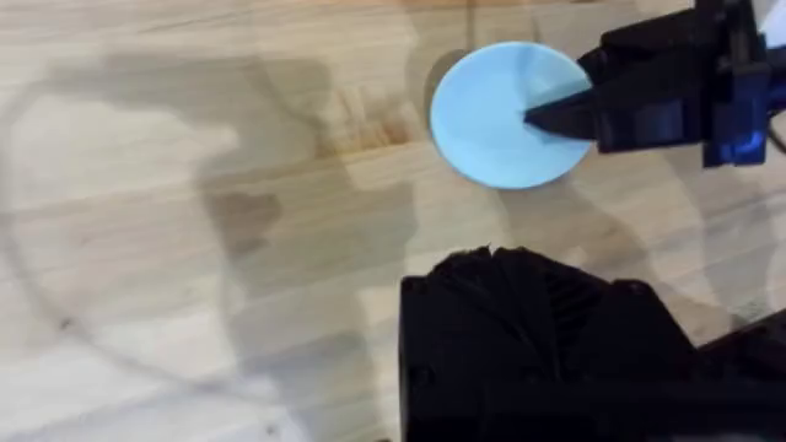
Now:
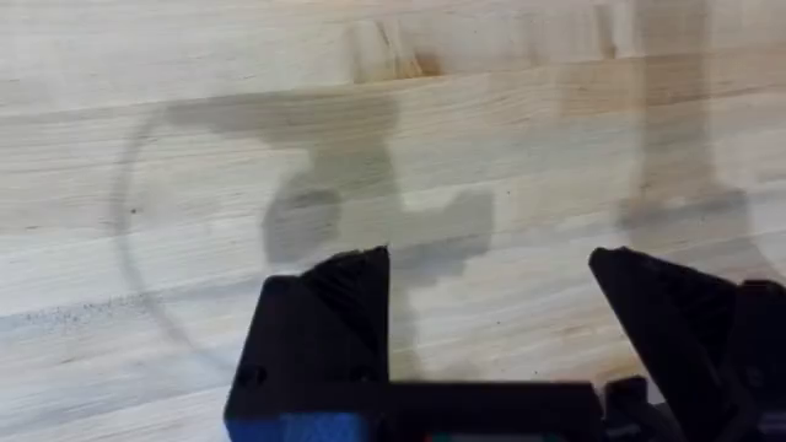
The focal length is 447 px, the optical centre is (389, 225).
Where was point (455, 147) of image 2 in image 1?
[425, 216]
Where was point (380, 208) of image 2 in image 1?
[350, 286]
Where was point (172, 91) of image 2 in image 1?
[104, 184]
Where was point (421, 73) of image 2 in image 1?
[388, 141]
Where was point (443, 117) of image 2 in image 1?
[413, 185]
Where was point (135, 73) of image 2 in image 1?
[56, 166]
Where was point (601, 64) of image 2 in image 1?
hidden
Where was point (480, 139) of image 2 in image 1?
[451, 204]
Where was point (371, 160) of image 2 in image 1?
[339, 237]
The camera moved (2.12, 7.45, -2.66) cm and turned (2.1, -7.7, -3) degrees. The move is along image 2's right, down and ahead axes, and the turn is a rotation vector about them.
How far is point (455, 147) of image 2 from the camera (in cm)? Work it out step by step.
Same point in image 1: (425, 216)
Lens distortion: small
Corrected for the turn = (425, 216) rotated by (-2.1, 7.7, 3) degrees = (486, 236)
Parallax in y = 236 - 147 = 89 px
Pixels from centre = 236 - 225 = 11 px
Depth = (focal length * move down - pixels from centre * move ahead) / parallax = (447 * 7.45 - 11 * (-2.66)) / 89 = (3330.15 - (-29.26)) / 89 = 3359.41 / 89 = 37.7 cm
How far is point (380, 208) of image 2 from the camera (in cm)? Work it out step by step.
Same point in image 1: (350, 286)
Lens distortion: small
Corrected for the turn = (350, 286) rotated by (-2.1, 7.7, 3) degrees = (407, 302)
Parallax in y = 302 - 208 = 94 px
Pixels from centre = 302 - 225 = 77 px
Depth = (focal length * move down - pixels from centre * move ahead) / parallax = (447 * 7.45 - 77 * (-2.66)) / 94 = (3330.15 - (-204.82)) / 94 = 3534.97 / 94 = 37.6 cm
